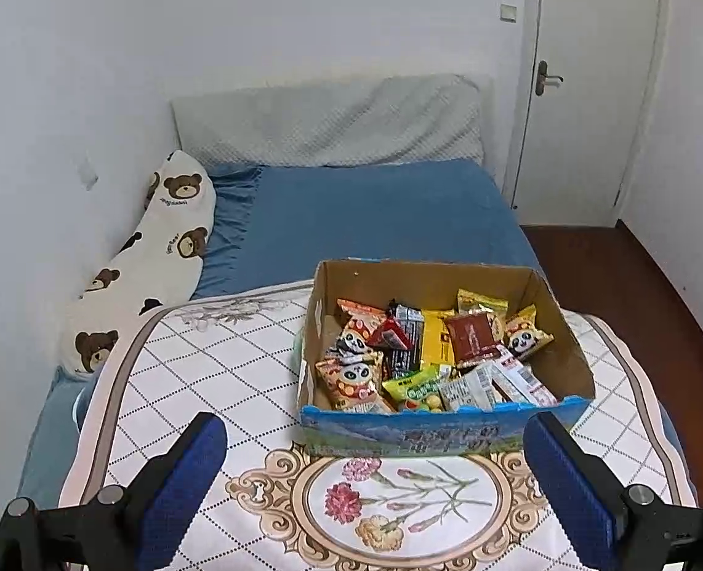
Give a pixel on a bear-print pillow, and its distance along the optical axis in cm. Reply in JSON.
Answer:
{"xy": [155, 258], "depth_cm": 116.2}

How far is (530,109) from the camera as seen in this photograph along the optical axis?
62.42 inches

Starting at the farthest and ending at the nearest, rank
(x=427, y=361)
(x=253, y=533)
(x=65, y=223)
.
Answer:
(x=65, y=223) → (x=427, y=361) → (x=253, y=533)

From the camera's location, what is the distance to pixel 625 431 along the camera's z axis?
1.317 ft

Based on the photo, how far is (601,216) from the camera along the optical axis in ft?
6.583

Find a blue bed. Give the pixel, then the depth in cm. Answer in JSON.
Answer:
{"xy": [370, 215], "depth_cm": 138.7}

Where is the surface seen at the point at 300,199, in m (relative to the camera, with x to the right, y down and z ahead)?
(-0.208, -0.345, 1.494)

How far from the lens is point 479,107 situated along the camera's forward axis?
1.560m

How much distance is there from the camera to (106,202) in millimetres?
1121

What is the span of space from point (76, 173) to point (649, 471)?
1541 millimetres

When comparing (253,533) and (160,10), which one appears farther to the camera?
(160,10)

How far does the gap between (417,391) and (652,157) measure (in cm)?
214.5

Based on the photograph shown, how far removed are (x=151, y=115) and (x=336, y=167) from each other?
0.882 meters

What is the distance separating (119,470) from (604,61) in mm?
2275

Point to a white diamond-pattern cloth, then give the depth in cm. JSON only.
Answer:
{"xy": [223, 381], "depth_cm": 46.9}

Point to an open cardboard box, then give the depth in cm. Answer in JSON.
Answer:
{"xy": [574, 344], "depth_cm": 41.8}

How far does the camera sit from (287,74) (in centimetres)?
150.1

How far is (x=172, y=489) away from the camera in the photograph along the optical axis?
7.4cm

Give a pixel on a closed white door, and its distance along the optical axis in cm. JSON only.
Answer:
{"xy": [585, 60], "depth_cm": 135.3}

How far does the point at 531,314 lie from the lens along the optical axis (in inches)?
20.37

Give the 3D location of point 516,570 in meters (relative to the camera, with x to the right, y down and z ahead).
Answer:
(0.179, 0.313, 0.301)

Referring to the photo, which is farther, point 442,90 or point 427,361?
point 442,90
